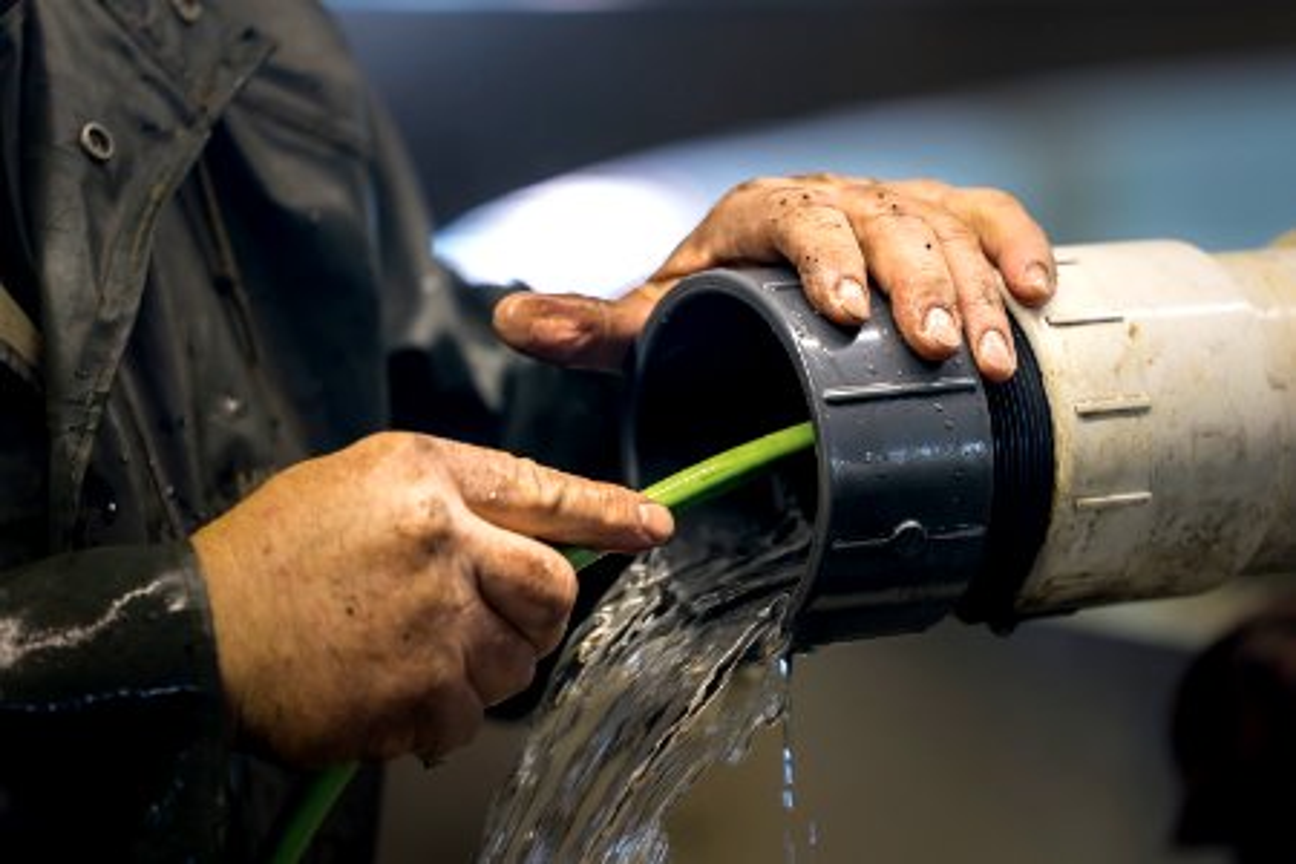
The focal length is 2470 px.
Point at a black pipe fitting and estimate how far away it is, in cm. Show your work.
Position in the image: (865, 453)
Opposite edges: (649, 321), (1026, 568)
Span in the image = sqrt((1026 - 649)^2 + (568 - 321)^2) = 451 px
Real span ≈ 16.0 cm
Depth = focal length * real span / span in the image = 2470 * 16.0 / 451 = 87.6 cm
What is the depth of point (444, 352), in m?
1.165
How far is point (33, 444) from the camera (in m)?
0.920
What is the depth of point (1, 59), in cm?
96.1
